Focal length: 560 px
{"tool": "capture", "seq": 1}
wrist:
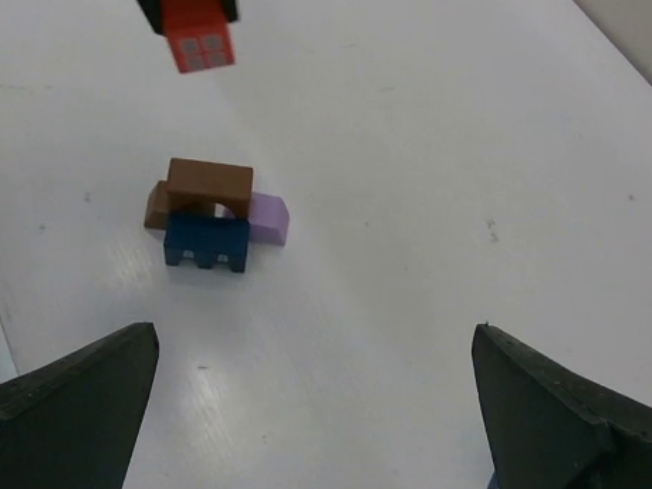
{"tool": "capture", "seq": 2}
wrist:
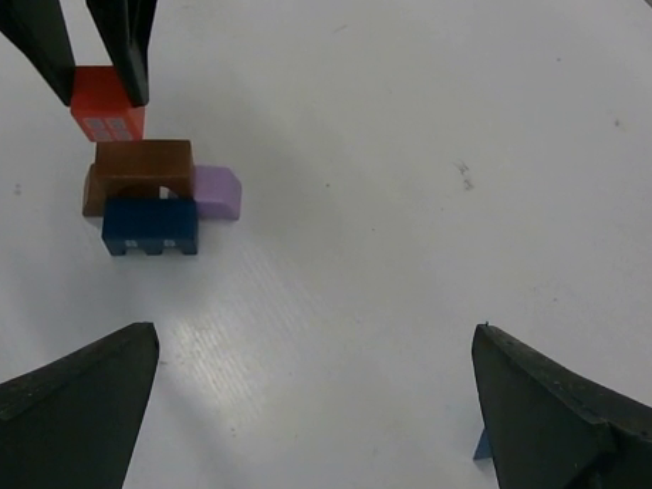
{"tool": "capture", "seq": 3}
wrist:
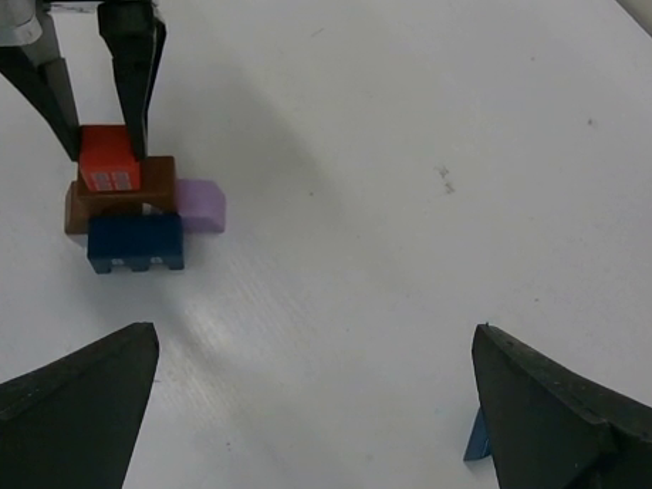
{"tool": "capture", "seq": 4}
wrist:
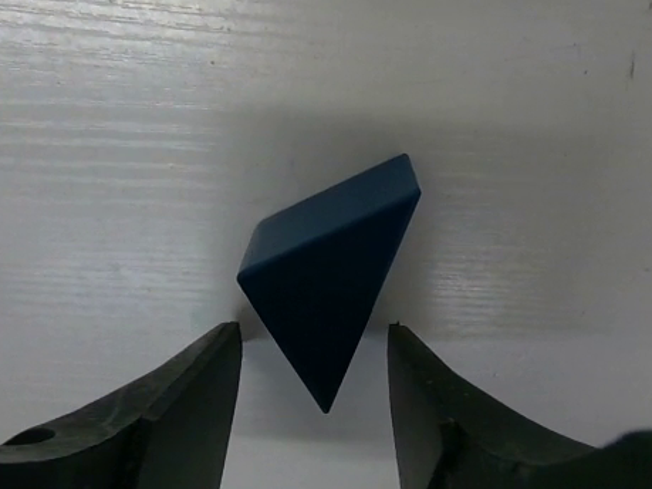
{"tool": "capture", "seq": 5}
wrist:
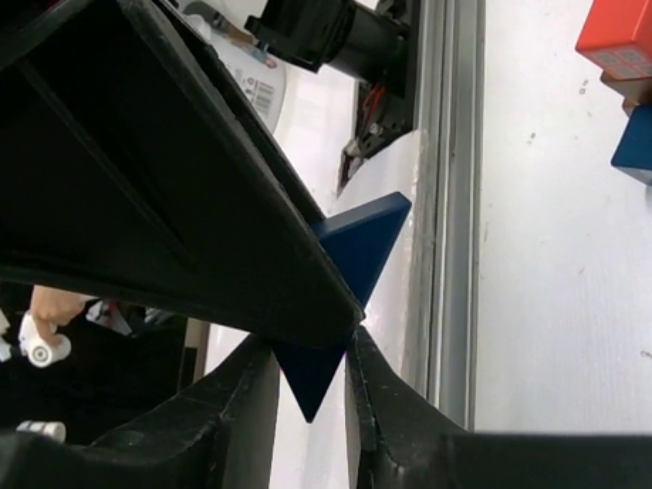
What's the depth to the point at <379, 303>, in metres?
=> 0.440 m
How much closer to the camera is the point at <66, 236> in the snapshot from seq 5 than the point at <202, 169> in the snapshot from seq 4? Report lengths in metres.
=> 0.022 m
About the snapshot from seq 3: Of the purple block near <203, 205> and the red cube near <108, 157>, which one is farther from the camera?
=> the purple block
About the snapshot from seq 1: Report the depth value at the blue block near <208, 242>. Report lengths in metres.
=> 0.403 m
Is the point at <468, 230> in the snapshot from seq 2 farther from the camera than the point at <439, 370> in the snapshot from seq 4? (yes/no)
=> yes
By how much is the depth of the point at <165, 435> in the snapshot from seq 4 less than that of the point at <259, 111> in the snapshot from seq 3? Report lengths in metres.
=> 0.370 m
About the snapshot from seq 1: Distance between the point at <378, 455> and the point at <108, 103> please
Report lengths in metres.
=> 0.362 m
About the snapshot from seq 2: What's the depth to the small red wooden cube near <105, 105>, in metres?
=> 0.291 m
